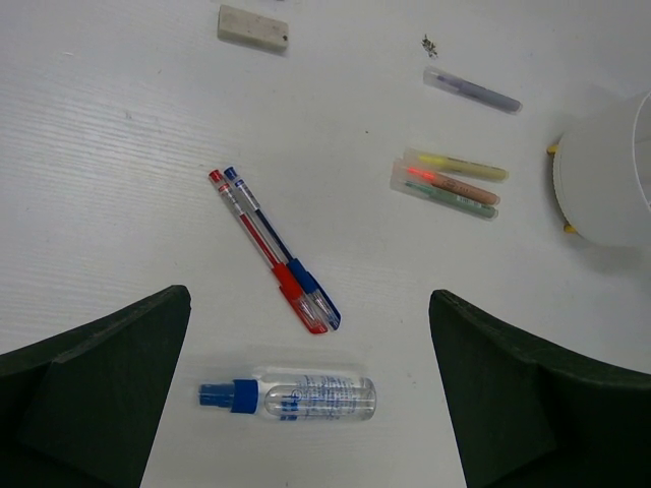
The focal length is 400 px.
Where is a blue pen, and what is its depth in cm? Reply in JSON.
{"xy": [303, 277], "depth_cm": 30.6}
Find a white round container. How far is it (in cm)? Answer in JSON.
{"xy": [602, 160], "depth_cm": 35.9}
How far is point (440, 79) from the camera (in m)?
0.378
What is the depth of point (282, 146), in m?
0.317
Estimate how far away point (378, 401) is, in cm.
33.1
